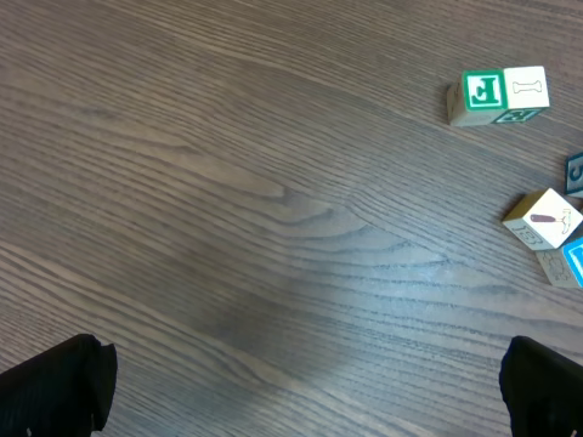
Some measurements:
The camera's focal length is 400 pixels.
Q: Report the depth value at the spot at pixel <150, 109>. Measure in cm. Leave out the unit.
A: 31.0
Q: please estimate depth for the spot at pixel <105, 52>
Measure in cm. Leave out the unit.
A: 31.8
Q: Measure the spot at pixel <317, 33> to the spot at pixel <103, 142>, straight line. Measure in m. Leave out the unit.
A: 0.190
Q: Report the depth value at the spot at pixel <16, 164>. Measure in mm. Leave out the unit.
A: 306
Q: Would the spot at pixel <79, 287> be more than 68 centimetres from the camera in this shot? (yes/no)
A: no
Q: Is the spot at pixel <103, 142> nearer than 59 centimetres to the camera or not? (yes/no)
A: yes
